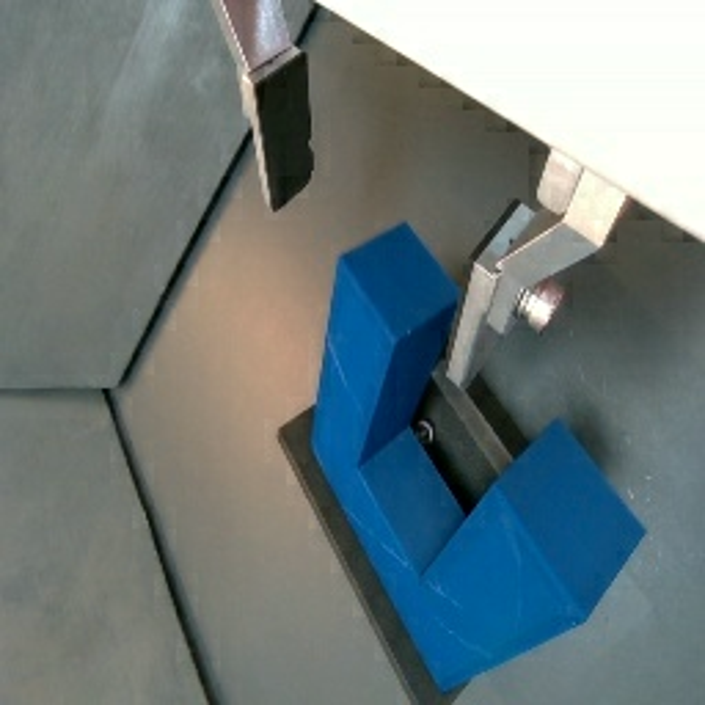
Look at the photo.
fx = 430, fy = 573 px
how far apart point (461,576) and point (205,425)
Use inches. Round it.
Approximately 8 in.
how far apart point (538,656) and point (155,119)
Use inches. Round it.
Approximately 13 in.
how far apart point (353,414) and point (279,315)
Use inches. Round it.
Approximately 5 in.
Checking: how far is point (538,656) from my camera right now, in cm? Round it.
Maybe 19 cm.
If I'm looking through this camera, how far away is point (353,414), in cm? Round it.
Its depth is about 16 cm.
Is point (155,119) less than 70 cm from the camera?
Yes.
